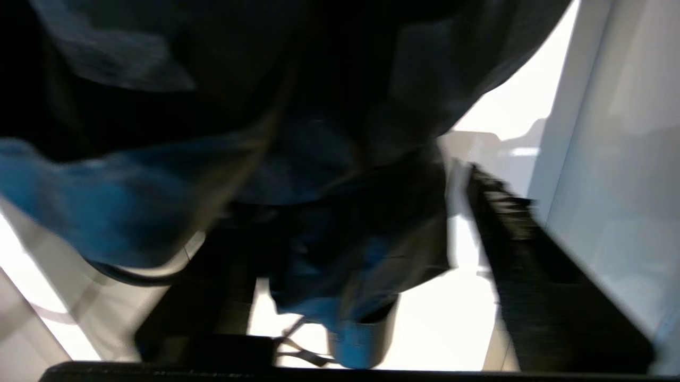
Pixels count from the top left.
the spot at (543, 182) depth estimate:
14.6 centimeters.
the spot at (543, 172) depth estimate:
14.5 centimeters.
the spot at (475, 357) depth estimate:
21.6 centimeters.
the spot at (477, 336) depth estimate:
20.7 centimeters.
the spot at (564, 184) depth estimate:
14.4 centimeters.
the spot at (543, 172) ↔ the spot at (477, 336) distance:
11.4 centimeters.
